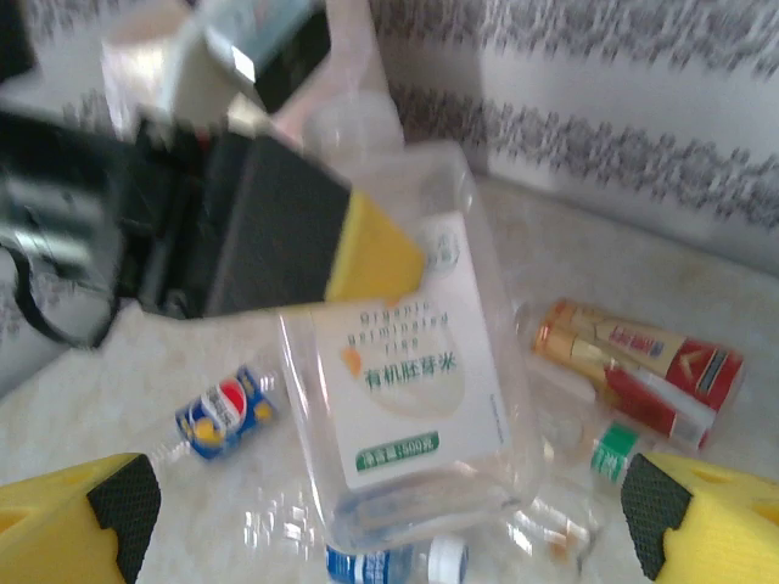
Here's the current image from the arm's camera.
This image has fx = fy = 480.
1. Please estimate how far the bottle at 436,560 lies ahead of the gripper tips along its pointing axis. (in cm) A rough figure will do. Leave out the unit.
13
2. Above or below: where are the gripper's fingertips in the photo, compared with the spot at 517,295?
below
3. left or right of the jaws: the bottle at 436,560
right
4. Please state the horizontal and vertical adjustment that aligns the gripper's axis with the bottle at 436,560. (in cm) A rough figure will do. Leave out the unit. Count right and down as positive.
3, 21
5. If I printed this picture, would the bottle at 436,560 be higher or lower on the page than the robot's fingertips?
lower
